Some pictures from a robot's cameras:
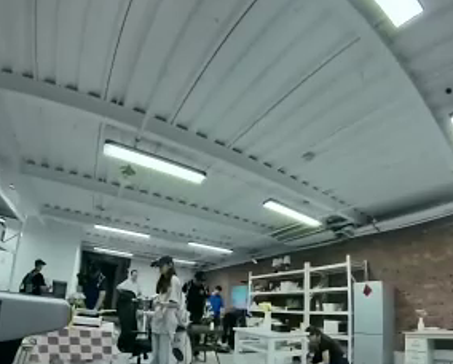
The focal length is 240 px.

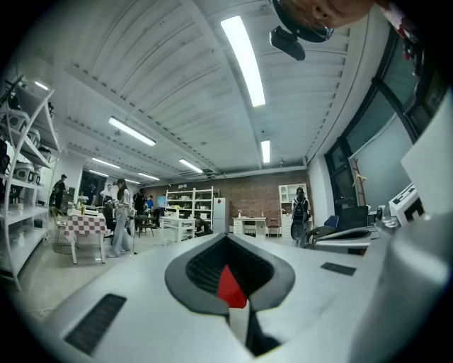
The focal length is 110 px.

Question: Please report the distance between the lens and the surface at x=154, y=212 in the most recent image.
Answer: 4.60 meters

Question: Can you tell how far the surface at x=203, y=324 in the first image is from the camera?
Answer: 3.44 meters

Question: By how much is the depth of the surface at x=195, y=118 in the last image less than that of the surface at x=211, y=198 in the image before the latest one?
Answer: 2.28 meters

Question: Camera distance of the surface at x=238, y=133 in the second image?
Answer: 2.60 meters

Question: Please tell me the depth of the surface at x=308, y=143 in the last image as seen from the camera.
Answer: 2.80 meters

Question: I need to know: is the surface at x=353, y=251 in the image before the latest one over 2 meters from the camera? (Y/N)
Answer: Y

